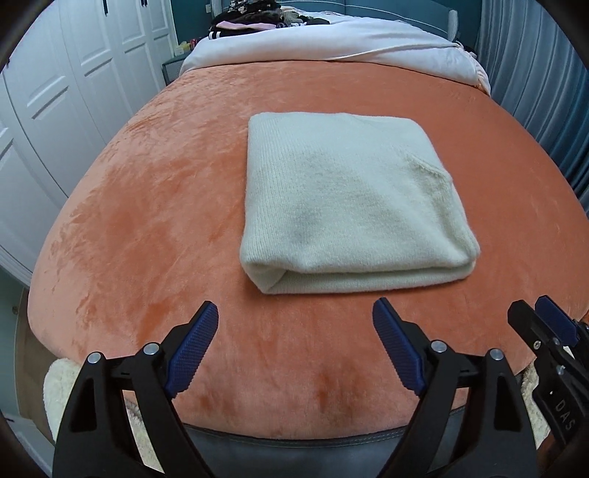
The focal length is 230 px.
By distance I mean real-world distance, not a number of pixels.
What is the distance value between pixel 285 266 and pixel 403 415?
0.598 feet

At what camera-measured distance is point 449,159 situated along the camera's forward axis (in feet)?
1.098

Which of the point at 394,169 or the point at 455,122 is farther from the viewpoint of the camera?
the point at 455,122

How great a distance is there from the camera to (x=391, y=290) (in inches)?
8.12

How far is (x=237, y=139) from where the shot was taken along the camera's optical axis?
356 mm

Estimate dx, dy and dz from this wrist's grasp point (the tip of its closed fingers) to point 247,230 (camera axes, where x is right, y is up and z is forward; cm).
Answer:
(-3.7, 4.2, 4.9)

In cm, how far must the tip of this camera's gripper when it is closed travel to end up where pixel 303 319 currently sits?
7.5

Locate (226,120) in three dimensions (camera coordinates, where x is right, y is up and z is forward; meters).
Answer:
(-0.138, 0.243, 0.401)

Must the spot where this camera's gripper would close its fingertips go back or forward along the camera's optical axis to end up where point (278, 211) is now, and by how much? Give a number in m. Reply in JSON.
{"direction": "forward", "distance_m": 0.048}

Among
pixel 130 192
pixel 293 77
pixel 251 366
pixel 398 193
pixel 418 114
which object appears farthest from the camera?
pixel 293 77

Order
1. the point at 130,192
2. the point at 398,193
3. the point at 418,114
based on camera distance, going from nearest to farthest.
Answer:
the point at 398,193, the point at 130,192, the point at 418,114

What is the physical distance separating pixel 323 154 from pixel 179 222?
18.6cm

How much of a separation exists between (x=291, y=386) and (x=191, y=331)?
123 millimetres

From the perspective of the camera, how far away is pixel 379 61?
73.2 cm

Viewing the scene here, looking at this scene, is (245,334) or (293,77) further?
(293,77)

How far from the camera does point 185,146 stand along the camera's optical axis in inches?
13.79

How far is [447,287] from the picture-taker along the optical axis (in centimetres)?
20.3

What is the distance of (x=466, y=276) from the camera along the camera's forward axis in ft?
0.682

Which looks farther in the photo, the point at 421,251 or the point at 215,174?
the point at 215,174

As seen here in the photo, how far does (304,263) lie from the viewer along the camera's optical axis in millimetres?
181

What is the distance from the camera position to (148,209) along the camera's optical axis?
0.874 ft

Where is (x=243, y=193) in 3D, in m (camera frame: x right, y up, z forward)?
(-0.065, 0.059, 0.282)

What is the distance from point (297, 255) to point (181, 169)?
0.837ft

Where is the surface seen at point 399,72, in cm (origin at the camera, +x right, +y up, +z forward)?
(45.5, 72.2, 69.8)

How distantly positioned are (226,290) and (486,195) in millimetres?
432

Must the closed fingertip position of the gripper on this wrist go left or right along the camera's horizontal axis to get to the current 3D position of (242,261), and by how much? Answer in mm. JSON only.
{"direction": "left", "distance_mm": 40}

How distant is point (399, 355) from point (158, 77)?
2.031 metres
